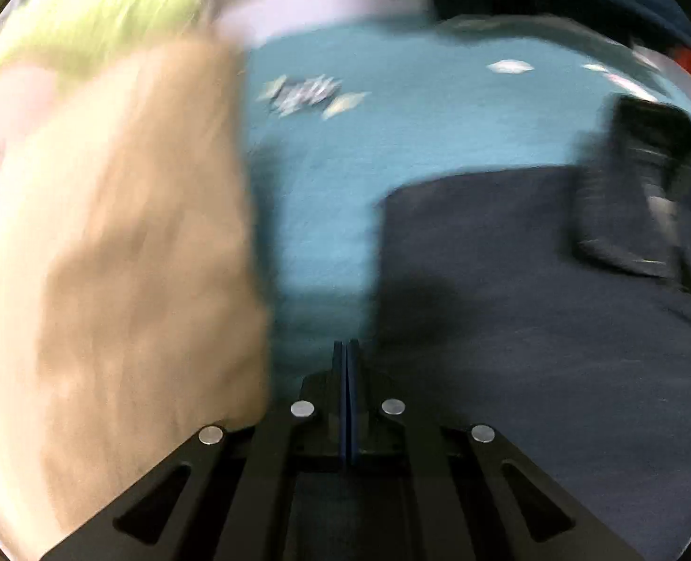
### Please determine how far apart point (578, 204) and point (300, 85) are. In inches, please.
13.4 inches

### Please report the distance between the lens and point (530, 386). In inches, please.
3.6 inches

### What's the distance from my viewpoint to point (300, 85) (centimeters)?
30.8 centimeters

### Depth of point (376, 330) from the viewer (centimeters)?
13.4 centimeters

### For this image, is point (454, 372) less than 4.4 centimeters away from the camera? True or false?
false

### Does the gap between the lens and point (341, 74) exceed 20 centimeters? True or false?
true

